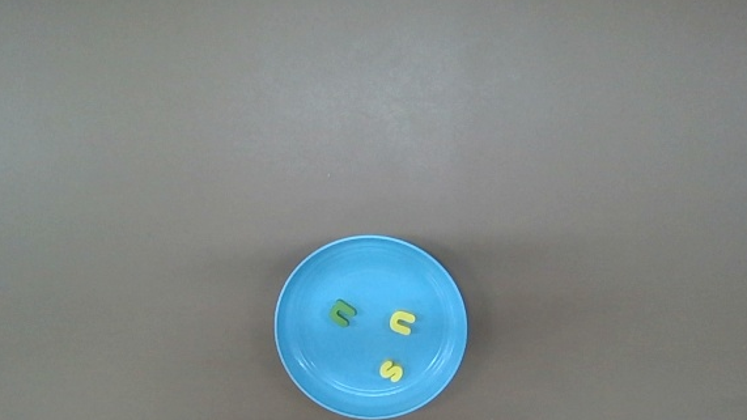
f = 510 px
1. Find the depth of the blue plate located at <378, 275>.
It's about 52.8 cm away.
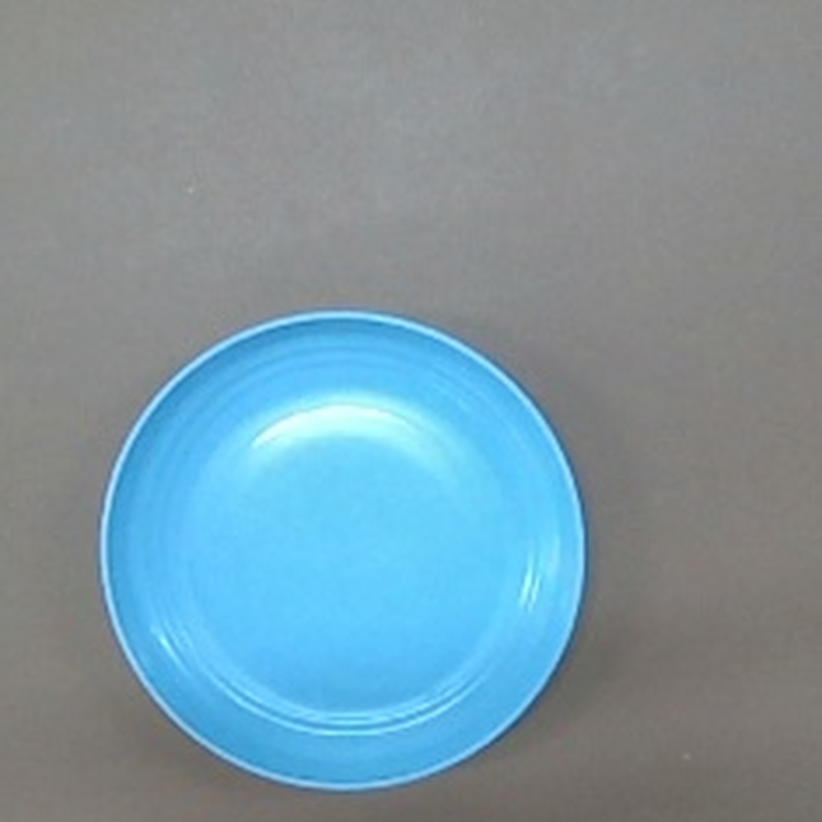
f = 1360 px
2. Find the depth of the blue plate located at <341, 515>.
It's about 57.1 cm away.
